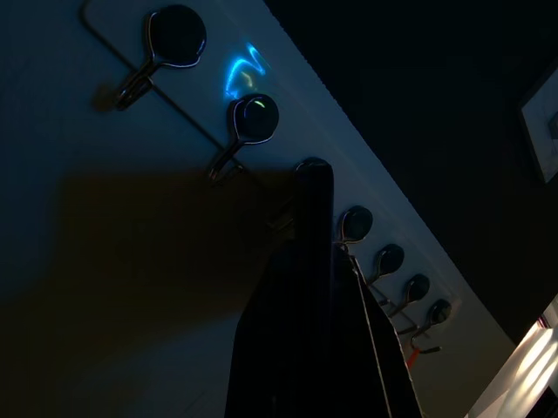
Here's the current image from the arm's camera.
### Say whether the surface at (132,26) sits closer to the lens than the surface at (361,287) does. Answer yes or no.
No

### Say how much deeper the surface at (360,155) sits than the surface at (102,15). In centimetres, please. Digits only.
7.7

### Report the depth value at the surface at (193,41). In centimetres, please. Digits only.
12.4

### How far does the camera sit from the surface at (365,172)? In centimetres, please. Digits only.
19.4

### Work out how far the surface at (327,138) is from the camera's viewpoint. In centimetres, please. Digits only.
17.3

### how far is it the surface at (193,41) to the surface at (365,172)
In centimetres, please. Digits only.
11.3

